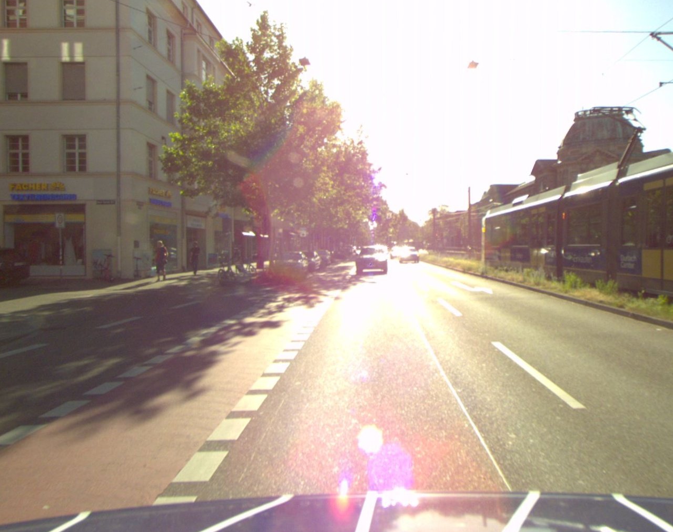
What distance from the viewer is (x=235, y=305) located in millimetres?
14463

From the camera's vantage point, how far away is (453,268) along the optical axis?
2857cm

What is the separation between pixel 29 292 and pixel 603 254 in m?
20.5

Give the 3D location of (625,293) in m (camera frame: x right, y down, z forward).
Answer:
(6.99, 0.66, 10.98)

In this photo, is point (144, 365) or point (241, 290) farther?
point (241, 290)

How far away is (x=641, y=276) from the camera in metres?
10.3

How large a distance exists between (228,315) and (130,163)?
14169mm

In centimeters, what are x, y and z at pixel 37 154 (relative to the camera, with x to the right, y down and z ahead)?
(-1384, -526, 2355)

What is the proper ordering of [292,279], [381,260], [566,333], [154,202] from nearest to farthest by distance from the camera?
[566,333], [292,279], [154,202], [381,260]

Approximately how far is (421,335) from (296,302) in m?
6.60

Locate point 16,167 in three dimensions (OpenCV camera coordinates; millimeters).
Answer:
(-15008, -4695, 23913)

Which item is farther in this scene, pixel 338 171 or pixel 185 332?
pixel 338 171

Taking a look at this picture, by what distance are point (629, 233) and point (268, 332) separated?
8591 mm

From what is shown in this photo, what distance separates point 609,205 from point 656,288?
280 cm

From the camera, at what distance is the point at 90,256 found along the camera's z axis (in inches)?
927

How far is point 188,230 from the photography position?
29.7 metres

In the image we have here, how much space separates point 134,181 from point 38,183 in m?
4.42

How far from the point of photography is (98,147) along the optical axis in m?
23.3

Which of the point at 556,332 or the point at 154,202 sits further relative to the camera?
the point at 154,202

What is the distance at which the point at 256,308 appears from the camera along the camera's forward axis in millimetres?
13425

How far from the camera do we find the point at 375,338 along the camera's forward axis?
28.5 ft

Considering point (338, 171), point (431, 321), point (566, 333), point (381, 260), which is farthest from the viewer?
point (338, 171)

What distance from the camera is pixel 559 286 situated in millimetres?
14213
